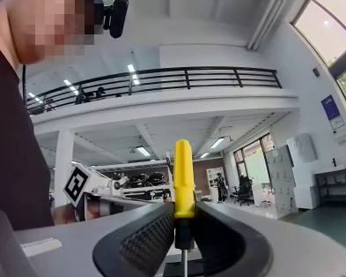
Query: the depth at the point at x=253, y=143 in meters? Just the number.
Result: 4.81
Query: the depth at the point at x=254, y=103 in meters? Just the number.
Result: 2.43
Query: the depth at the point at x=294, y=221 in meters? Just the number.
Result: 1.71
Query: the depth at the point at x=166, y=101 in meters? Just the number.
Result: 2.47
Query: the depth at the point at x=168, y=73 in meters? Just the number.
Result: 3.03
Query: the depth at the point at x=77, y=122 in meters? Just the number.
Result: 2.42
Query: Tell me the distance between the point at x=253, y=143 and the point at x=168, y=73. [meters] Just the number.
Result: 4.23
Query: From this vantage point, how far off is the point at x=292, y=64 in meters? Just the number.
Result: 2.31
